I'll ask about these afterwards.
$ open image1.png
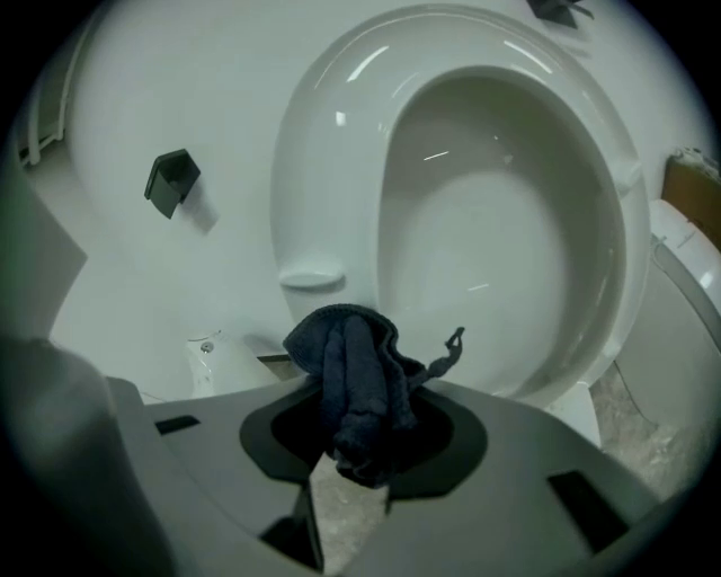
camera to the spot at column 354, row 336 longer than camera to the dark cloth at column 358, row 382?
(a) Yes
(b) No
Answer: (a) Yes
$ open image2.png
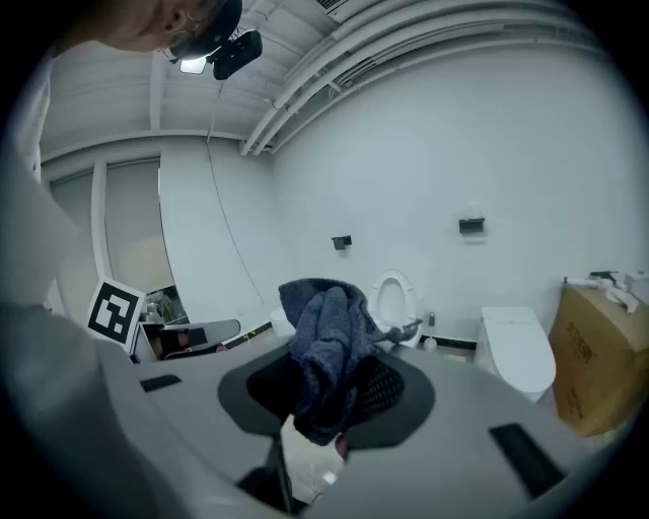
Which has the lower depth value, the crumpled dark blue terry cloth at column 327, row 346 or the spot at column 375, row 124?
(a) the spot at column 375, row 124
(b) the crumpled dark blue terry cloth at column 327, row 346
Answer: (b) the crumpled dark blue terry cloth at column 327, row 346
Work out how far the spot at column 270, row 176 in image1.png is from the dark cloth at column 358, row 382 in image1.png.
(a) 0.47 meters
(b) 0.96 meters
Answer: (a) 0.47 meters
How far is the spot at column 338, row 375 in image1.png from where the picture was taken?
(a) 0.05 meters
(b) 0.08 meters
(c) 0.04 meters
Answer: (b) 0.08 meters
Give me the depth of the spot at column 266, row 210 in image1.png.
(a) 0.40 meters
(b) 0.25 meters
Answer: (a) 0.40 meters
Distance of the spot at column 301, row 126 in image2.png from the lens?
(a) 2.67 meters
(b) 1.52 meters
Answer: (b) 1.52 meters
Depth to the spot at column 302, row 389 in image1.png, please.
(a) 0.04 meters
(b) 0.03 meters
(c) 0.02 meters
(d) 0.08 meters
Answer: (d) 0.08 meters
